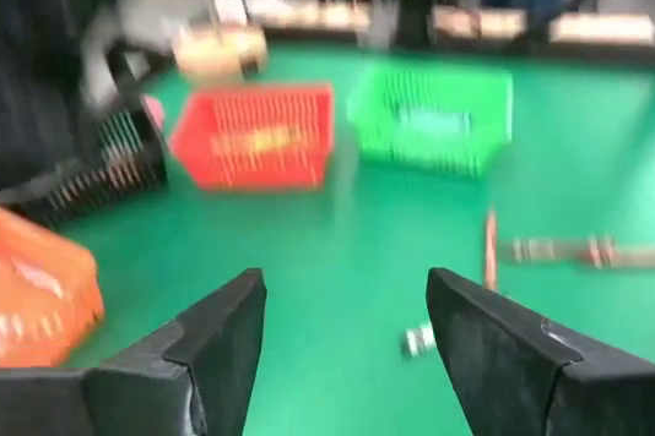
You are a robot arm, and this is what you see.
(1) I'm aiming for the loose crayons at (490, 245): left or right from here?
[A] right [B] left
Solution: [A]
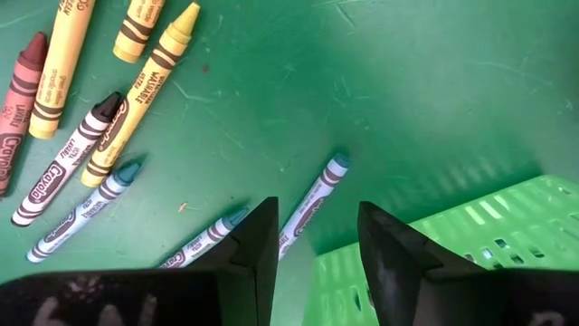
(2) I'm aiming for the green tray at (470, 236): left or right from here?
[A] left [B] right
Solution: [B]
